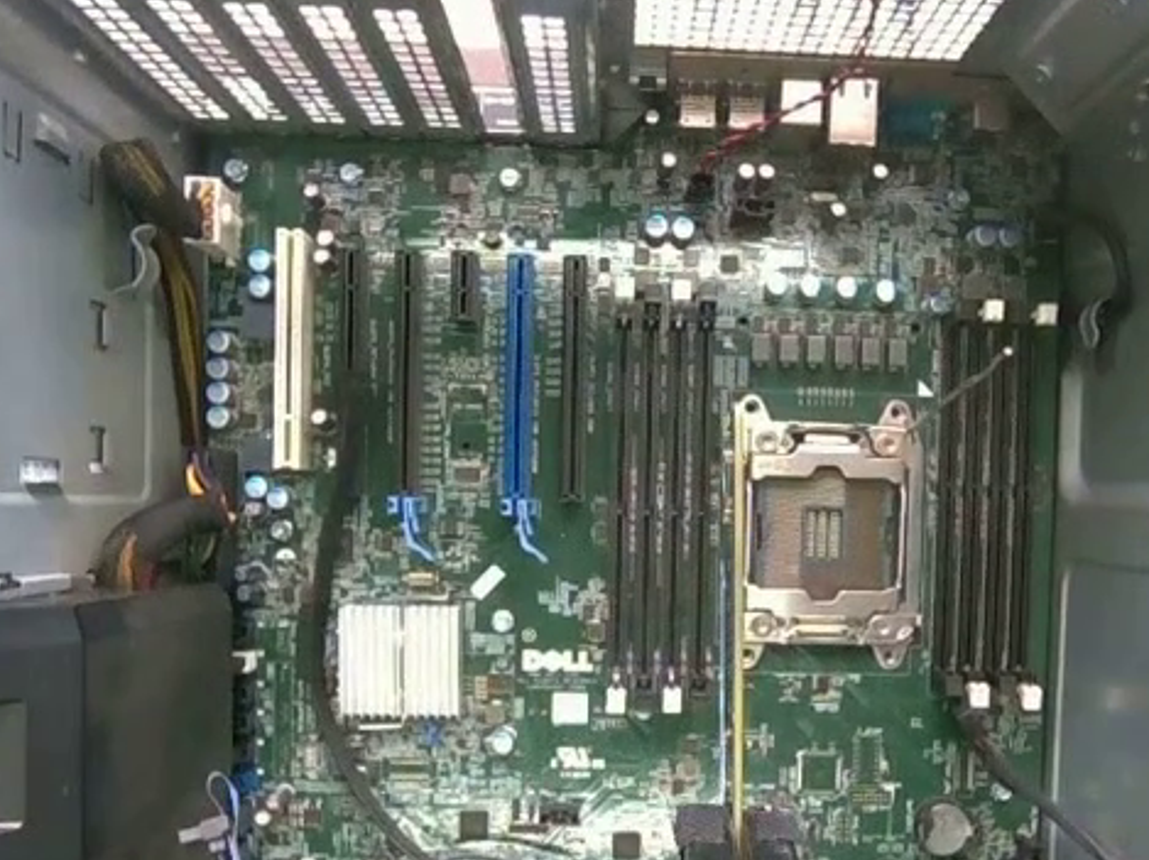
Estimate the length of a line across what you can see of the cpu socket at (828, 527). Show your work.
True span ≈ 8.5 cm
Edges: (827, 644), (830, 421)
Apparent span = √((830 - 827)² + (644 - 421)²) = 223 px
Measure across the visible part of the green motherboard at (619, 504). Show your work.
True span ≈ 30.3 cm
Edges: (246, 504), (1049, 504)
Apparent span = 1049 - 246 = 803 px
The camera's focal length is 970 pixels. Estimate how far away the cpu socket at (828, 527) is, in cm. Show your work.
Distance from the camera = focal length · true span / apparent span = 970 · 8.5 / 223 = 37.0 cm
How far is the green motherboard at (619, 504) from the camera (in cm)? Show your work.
Distance from the camera = focal length · true span / apparent span = 970 · 30.3 / 803 = 36.6 cm
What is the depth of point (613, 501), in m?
0.37
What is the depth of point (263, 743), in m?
0.36
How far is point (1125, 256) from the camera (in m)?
0.33
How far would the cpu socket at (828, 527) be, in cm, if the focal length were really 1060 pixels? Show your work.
Distance from the camera = focal length · true span / apparent span = 1060 · 8.5 / 223 = 40.4 cm
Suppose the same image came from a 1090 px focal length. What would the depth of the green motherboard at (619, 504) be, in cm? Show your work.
Distance from the camera = focal length · true span / apparent span = 1090 · 30.3 / 803 = 41.1 cm
